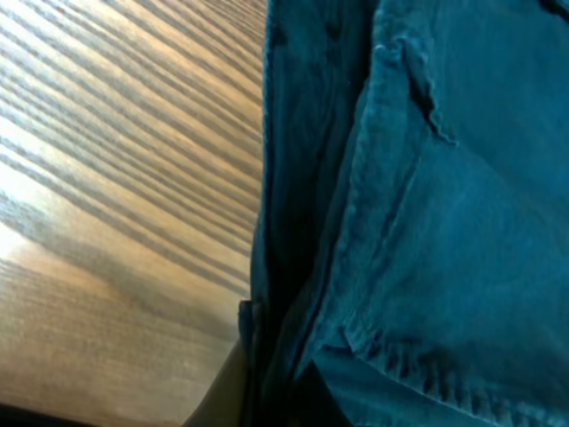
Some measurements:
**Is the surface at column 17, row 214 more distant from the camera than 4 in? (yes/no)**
Yes

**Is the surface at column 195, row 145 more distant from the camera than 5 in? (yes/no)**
Yes

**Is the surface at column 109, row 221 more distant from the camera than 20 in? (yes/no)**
No

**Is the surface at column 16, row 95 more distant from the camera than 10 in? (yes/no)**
No

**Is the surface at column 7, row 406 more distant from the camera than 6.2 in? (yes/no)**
Yes

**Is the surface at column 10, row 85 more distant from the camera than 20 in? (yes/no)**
No

